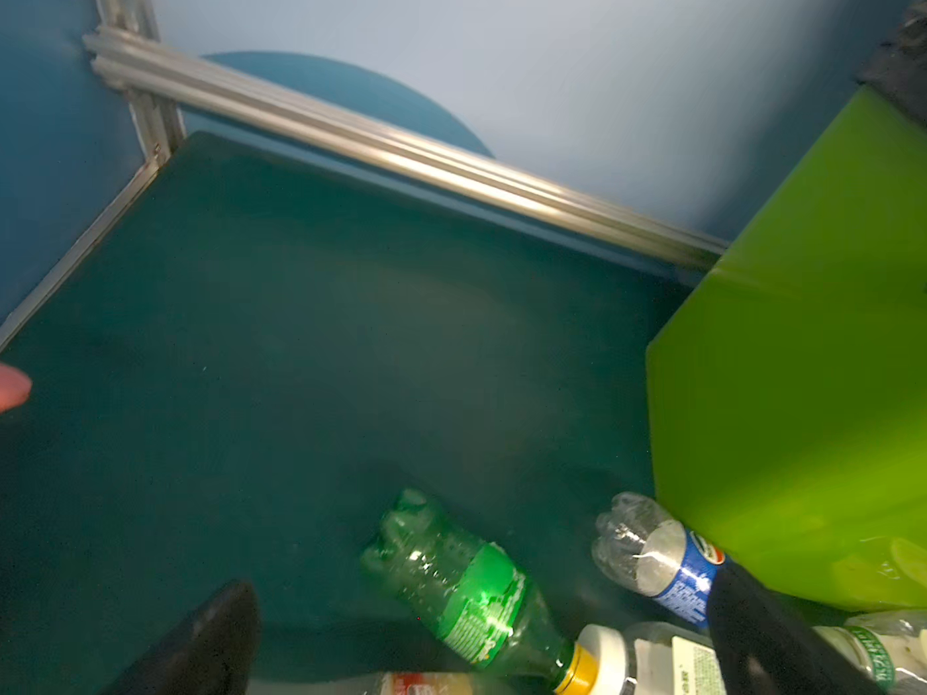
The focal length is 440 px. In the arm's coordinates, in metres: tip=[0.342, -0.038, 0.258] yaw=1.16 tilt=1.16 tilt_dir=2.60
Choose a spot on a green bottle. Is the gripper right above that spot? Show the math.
Green bottle: at (468, 588)
Where the gripper would land: (357, 675)
Gap right in the picture ≈ 0.054 m
Gap up in the picture ≈ 0.038 m
Picture right, in the arm's axes = (cos(yaw), sin(yaw)) = (cos(1.16), sin(1.16)) = (0.399, 0.917)
Picture up, in the arm's axes = (-sin(yaw), cos(yaw)) = (-0.917, 0.399)
Move = gap right × picture right + gap up × picture up = 0.054 × (0.399, 0.917) + 0.038 × (-0.917, 0.399) = (-0.013, 0.065) m
Target = tip + move = (0.342, -0.038) + (-0.013, 0.065) = (0.329, 0.027) m
Length of the move = √((-0.013)² + 0.065²) = 0.066 m
Lined up (within 0.02 m)? 0.066 ≥ 0.02, so no
